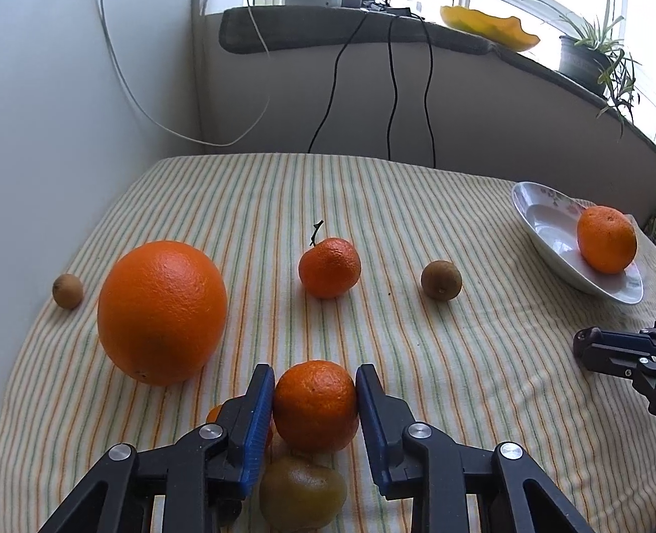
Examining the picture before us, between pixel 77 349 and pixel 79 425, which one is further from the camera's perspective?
pixel 77 349

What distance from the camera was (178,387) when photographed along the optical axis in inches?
5.20

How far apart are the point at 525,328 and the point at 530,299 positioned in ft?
0.111

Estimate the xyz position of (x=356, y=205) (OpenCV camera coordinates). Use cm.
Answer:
(2.4, -5.3, 26.2)

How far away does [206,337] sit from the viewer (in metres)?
0.123

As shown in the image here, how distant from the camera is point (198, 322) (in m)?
0.117

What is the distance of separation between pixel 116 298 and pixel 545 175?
70.2cm

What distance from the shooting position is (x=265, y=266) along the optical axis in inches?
7.93

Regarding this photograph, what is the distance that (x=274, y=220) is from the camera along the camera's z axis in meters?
0.239

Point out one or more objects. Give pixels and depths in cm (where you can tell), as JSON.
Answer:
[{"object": "striped cloth", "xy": [372, 201], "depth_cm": 26.7}, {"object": "small orange fruit", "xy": [215, 413]}, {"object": "stemmed mandarin", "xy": [329, 267], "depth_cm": 16.8}, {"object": "greenish fruit", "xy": [301, 495], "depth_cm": 8.4}]

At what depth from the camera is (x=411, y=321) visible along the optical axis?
179 mm

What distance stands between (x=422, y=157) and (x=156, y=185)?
1.387 feet

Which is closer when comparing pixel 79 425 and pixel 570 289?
pixel 79 425

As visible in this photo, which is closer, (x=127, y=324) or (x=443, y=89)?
(x=127, y=324)

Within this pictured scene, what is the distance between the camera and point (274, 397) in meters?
0.106

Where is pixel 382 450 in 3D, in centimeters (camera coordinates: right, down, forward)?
(1.5, 4.7, 6.9)

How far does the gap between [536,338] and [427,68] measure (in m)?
0.412

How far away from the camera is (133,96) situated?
0.252 m
